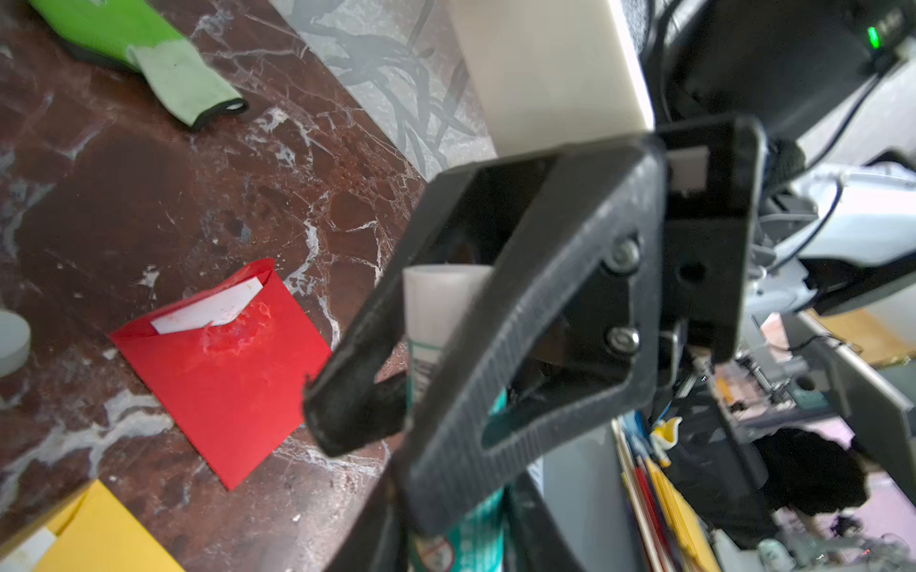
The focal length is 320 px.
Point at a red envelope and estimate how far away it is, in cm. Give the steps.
Location: (223, 377)
Opposite edges: (190, 297), (292, 431)
Apparent size = sqrt((292 - 190)^2 + (431 - 297)^2) = 168 px
True size: about 11.1 cm
Distance = focal length * true size / apparent size = 320 * 11.1 / 168 = 21.1 cm
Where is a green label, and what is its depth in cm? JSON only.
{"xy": [485, 532], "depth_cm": 7.1}
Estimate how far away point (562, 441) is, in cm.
7.1
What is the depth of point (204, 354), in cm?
21.2
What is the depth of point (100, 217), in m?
0.208
